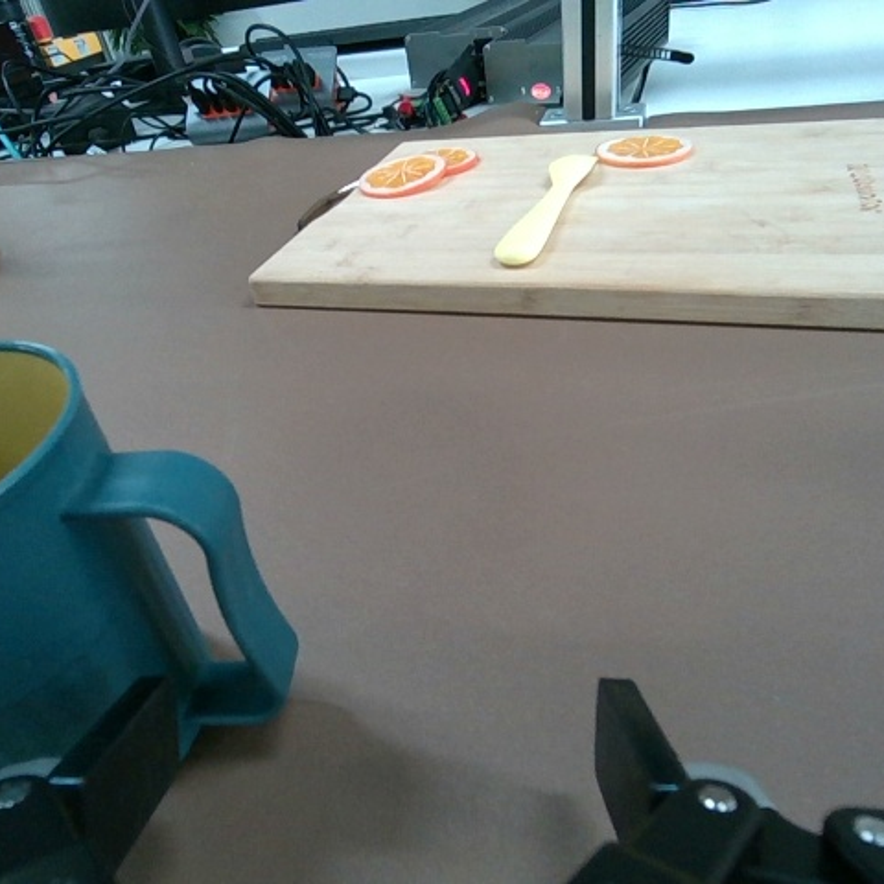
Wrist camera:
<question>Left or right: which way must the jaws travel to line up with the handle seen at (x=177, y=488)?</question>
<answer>Left!</answer>
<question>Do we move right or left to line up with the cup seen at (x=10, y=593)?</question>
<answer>Easy: left.</answer>
